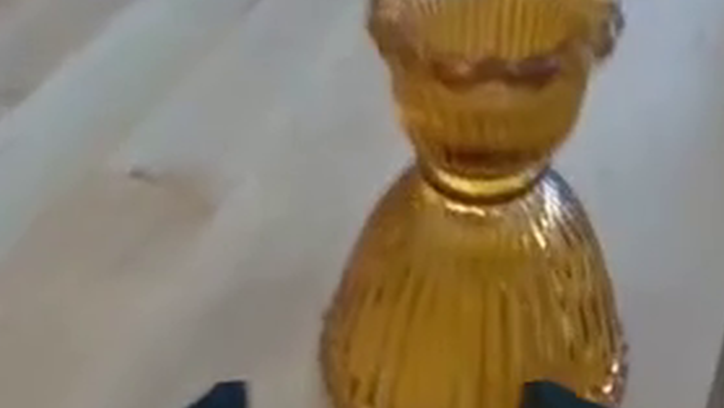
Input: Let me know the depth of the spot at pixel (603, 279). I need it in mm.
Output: Approximately 171 mm.
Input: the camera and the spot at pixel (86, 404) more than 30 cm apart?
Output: No.
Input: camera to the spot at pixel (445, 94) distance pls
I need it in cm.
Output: Approximately 13.1 cm.
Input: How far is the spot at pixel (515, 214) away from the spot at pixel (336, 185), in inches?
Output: Approximately 3.6 in.
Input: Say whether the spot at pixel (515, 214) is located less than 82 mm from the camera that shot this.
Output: No.
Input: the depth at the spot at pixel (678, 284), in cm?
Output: Approximately 20.5 cm.
